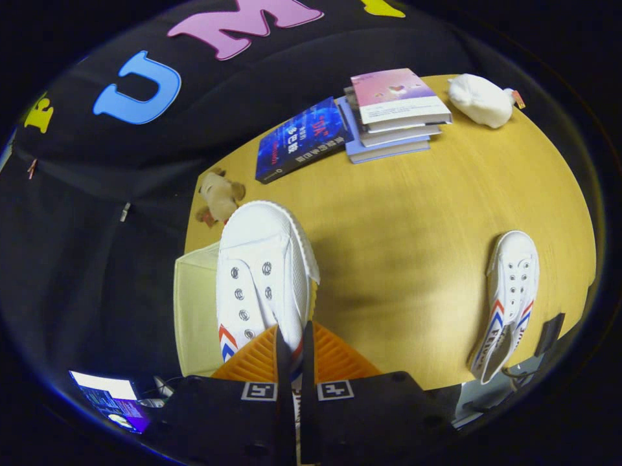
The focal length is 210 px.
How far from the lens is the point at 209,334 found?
1.103ft

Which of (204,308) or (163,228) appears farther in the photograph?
(163,228)

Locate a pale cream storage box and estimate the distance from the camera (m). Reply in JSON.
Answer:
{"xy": [195, 310], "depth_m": 0.337}

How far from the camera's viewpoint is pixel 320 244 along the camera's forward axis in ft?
1.306

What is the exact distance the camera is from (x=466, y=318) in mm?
225

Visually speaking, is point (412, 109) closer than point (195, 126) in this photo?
Yes

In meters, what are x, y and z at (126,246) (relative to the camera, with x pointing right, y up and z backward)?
(-0.906, -0.067, -0.755)

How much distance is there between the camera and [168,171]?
0.778 metres

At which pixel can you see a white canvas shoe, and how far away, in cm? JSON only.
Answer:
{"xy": [265, 271], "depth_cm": 13.8}

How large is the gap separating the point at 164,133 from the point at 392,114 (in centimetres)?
75.6

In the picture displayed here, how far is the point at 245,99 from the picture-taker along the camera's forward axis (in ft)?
1.703

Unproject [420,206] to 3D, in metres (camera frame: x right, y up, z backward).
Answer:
(0.180, 0.051, -0.314)

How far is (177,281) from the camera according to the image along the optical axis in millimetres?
330

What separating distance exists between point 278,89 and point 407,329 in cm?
74.7

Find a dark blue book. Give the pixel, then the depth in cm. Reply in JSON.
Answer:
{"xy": [302, 140], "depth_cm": 43.2}

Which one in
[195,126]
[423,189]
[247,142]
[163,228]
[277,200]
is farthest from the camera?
[163,228]

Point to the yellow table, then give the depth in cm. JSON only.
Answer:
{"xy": [408, 220], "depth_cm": 32.1}

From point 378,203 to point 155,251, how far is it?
1.062m

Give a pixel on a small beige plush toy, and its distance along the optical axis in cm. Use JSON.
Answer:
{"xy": [218, 195], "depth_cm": 53.9}

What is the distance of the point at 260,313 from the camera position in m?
0.131

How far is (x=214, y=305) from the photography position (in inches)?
14.95

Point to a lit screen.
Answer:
(111, 399)

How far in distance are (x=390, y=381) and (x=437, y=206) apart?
1.038 feet
